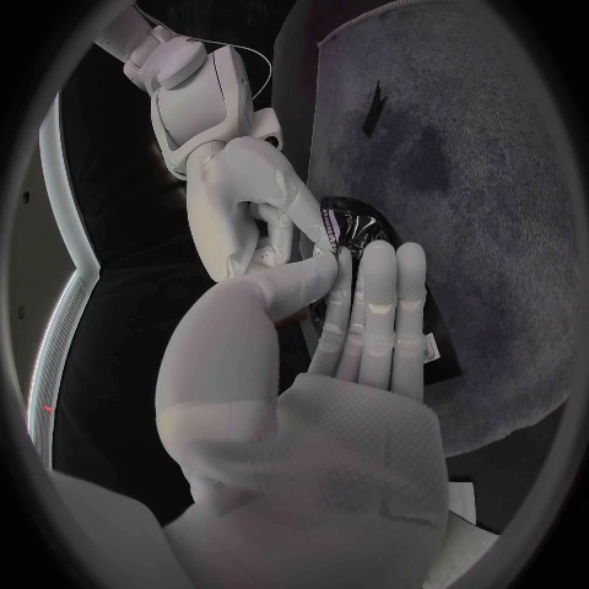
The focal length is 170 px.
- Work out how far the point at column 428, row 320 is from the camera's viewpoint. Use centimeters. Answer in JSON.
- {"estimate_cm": 8.9}
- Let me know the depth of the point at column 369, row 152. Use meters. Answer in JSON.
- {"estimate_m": 0.113}
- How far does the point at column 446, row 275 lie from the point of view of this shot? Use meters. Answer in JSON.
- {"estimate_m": 0.074}
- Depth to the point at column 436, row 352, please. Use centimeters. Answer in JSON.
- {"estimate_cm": 8.4}
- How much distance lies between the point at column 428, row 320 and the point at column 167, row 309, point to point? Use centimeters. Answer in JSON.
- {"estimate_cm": 102.8}
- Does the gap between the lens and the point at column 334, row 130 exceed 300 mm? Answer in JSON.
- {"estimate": false}
